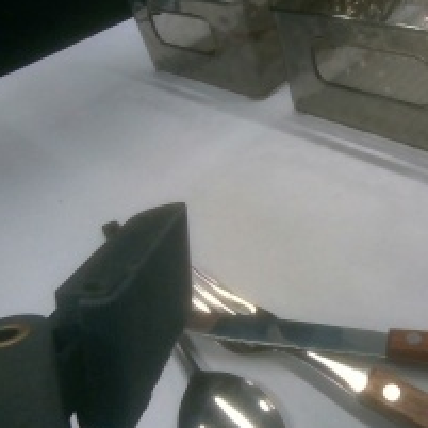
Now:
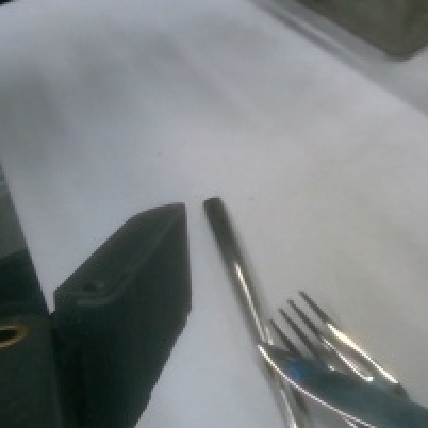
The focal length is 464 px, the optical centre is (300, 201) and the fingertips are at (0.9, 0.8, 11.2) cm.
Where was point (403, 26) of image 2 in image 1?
[256, 73]
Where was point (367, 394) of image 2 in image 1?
[242, 321]
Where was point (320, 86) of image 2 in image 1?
[197, 127]
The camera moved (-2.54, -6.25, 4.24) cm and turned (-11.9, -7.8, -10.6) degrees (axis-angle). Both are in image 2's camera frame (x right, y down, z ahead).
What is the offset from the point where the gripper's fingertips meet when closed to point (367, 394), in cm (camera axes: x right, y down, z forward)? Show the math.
Same point in image 1: (242, 321)
Lens distortion: small
Without the rotation = (242, 321) rotated by (11.9, 7.8, 10.6) degrees = (295, 215)
Disparity in y = 215 − 394 = -179 px
Pixels from centre = 215 − 201 = 14 px
Depth = (focal length × move down − pixels from centre × move ahead) / disparity = (464 × (-6.25) − 14 × 4.24) / (-179) = (-2900 − 59.36) / (-179) = -2959.36 / (-179) = 16.5 cm
Right of the camera = (x − centre x) × depth / focal length = (367 − 300) × 16.5 / 464 = 2.4 cm
Down from the camera = (y − centre y) × depth / focal length = (394 − 201) × 16.5 / 464 = 6.9 cm
Offset = (right, down, depth) − fingertips = (2.4, 6.9, 16.5) − (0.9, 0.8, 11.2) = (1.5, 6.1, 5.3) cm
If I closed now, would that point be between the fingertips? no
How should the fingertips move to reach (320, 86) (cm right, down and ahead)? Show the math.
Same point in image 1: (197, 127)
Lens distortion: small
Without the rotation = (197, 127) rotated by (11.9, 7.8, 10.6) degrees = (282, 13)
Disparity in y = 13 − 86 = -73 px
Pixels from centre = 13 − 201 = -188 px
Depth = (focal length × move down − pixels from centre × move ahead) / disparity = (464 × (-6.25) − (-188) × 4.24) / (-73) = (-2900 − (-797.12)) / (-73) = -2102.88 / (-73) = 28.8 cm
Right of the camera = (x − centre x) × depth / focal length = (320 − 300) × 28.8 / 464 = 1.2 cm
Down from the camera = (y − centre y) × depth / focal length = (86 − 201) × 28.8 / 464 = -7.1 cm
Offset = (right, down, depth) − fingertips = (1.2, -7.1, 28.8) − (0.9, 0.8, 11.2) = (0.3, -7.9, 17.6) cm
If I closed now, would that point be between the fingertips? no
